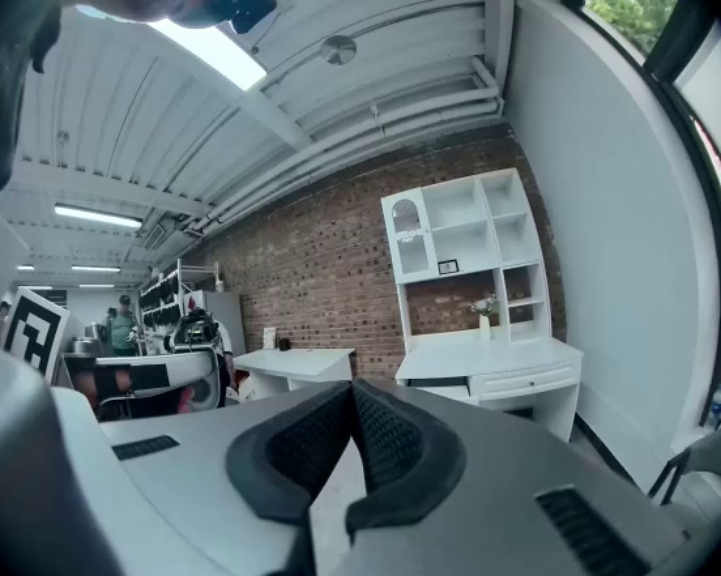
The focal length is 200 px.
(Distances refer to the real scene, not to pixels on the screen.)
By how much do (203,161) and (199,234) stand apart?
122.0 cm

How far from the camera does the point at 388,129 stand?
1.363m

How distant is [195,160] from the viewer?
60.15 inches

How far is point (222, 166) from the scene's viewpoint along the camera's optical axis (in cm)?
177.5

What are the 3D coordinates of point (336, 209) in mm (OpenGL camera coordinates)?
(-241, 787, -1877)

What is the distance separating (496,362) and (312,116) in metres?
2.420

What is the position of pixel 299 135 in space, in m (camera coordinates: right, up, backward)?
(-0.567, 1.439, -1.515)

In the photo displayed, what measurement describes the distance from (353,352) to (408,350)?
63.2 cm

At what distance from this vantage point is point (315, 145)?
56.56 inches

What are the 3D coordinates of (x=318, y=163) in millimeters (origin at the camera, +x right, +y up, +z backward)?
(-402, 1184, -1659)

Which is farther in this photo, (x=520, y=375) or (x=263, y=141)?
(x=263, y=141)

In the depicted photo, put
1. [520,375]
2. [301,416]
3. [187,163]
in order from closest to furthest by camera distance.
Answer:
1. [301,416]
2. [520,375]
3. [187,163]

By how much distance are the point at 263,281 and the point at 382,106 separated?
2.285 meters

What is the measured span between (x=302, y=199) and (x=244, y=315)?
1.665 metres

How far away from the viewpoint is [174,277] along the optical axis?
1986 millimetres

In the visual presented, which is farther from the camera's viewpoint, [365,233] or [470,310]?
[365,233]

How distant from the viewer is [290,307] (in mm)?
2082

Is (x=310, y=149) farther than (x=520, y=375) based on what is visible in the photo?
Yes

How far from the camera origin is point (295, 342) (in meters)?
2.059

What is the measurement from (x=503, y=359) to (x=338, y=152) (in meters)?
2.002

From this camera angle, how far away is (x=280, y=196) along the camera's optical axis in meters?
2.156

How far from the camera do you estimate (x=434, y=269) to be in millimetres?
1252

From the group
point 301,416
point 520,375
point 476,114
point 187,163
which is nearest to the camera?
point 301,416
